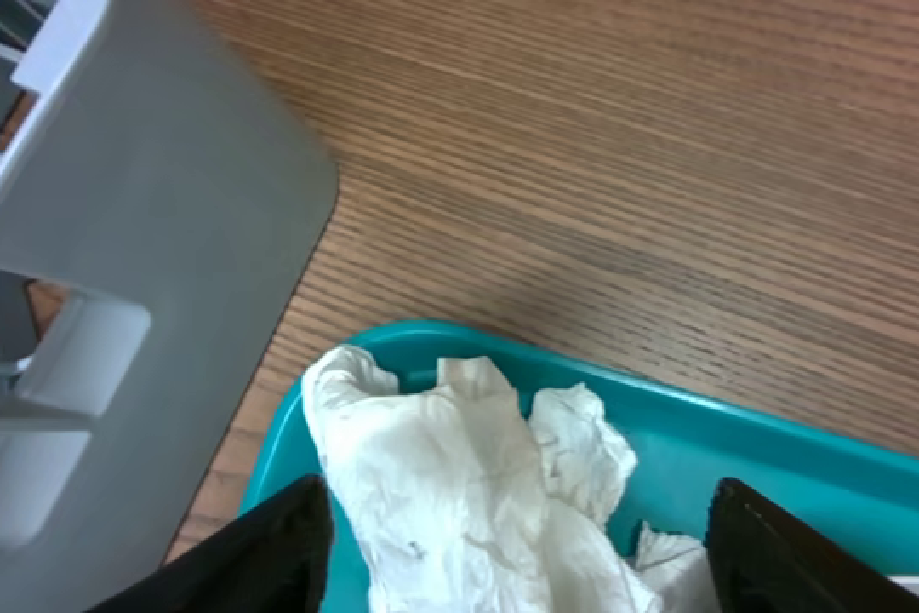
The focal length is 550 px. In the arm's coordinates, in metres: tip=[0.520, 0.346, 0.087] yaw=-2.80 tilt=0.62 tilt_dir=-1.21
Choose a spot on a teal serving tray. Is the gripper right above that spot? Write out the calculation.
Teal serving tray: pixel (795, 446)
Where the gripper would land: (519, 476)
Offset right in the picture ≈ 0.083 m
Offset up in the picture ≈ 0.007 m
Picture right, in the arm's axes = (cos(yaw), sin(yaw)) = (cos(-2.80), sin(-2.80)) = (-0.942, -0.335)
Picture up, in the arm's axes = (-sin(yaw), cos(yaw)) = (0.335, -0.942)
Move = offset right × picture right + offset up × picture up = 0.083 × (-0.942, -0.335) + 0.007 × (0.335, -0.942) = (-0.076, -0.034) m
Target = tip + move = (0.520, 0.346) + (-0.076, -0.034) = (0.444, 0.312) m
Distance to move = √((-0.076)² + (-0.034)²) = 0.083 m
Lined up (within 0.02 m)? 0.083 ≥ 0.02, so no
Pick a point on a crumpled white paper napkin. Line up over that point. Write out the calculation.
Crumpled white paper napkin: pixel (472, 477)
Where the gripper would land: (519, 476)
Offset right in the picture ≈ -0.011 m
Offset up in the picture ≈ 0.001 m
Picture right, in the arm's axes = (cos(yaw), sin(yaw)) = (cos(-2.80), sin(-2.80)) = (-0.942, -0.335)
Picture up, in the arm's axes = (-sin(yaw), cos(yaw)) = (0.335, -0.942)
Move = offset right × picture right + offset up × picture up = -0.011 × (-0.942, -0.335) + 0.001 × (0.335, -0.942) = (0.011, 0.003) m
Target = tip + move = (0.520, 0.346) + (0.011, 0.003) = (0.531, 0.349) m
Distance to move = √(0.011² + 0.003²) = 0.011 m
Lined up before the move (within 0.02 m)? 0.011 < 0.02, so yes
